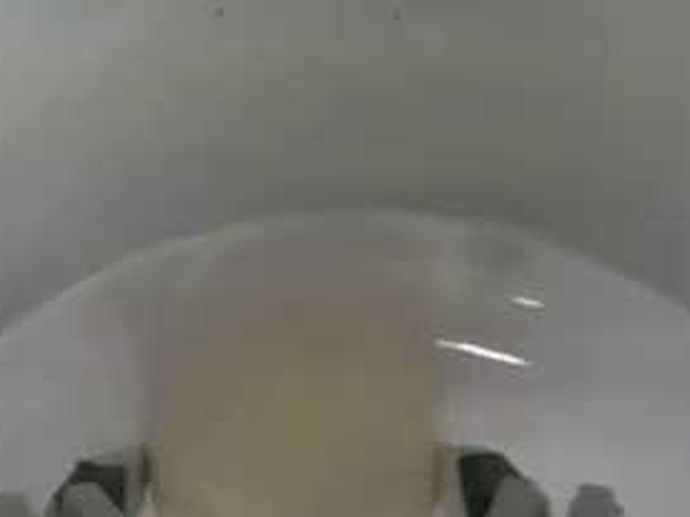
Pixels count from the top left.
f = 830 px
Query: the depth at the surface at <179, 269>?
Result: approx. 21.1 cm
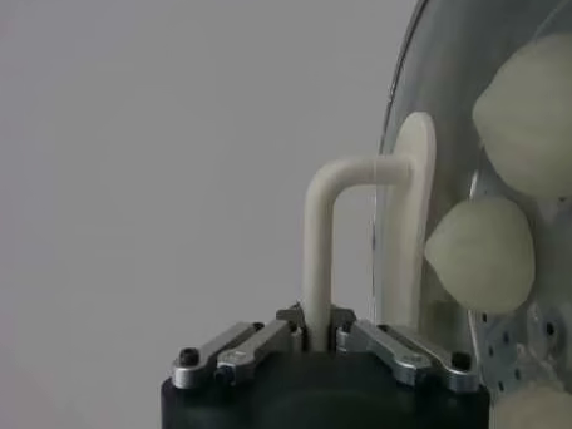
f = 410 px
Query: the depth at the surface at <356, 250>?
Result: approx. 54.2 cm
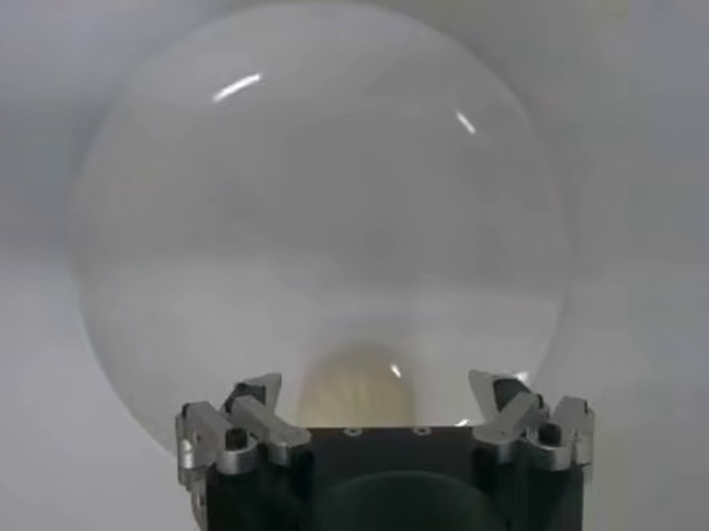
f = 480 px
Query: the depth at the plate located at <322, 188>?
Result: approx. 31.5 cm
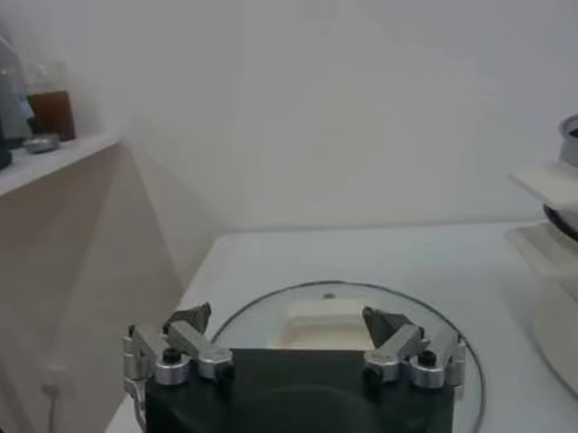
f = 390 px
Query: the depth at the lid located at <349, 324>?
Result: approx. 39.4 cm
